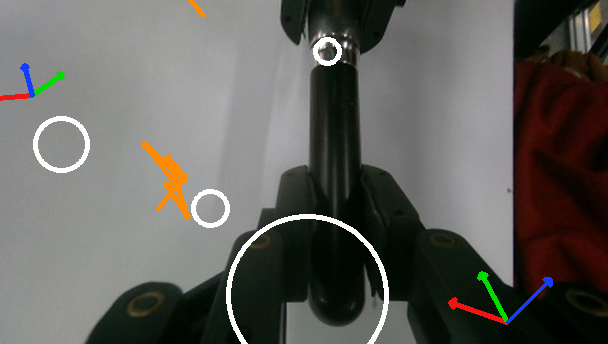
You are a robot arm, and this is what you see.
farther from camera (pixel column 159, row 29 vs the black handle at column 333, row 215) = pixel column 159, row 29
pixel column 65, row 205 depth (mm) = 131
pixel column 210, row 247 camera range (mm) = 136
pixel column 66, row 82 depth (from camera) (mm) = 143
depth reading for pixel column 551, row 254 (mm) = 192
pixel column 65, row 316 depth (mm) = 122
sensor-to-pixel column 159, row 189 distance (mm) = 139
